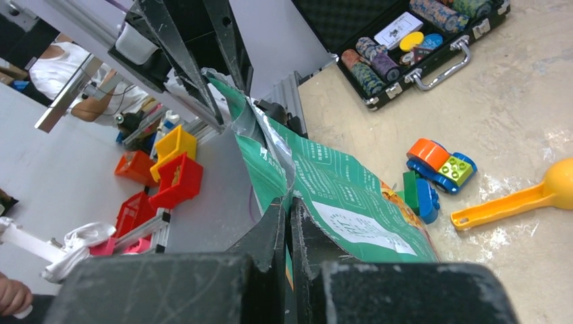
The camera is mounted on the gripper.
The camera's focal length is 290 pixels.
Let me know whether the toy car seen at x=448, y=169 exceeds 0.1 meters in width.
no

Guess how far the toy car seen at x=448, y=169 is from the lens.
About 0.424 meters from the camera.

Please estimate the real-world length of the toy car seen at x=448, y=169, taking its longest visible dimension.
Roughly 0.091 meters.

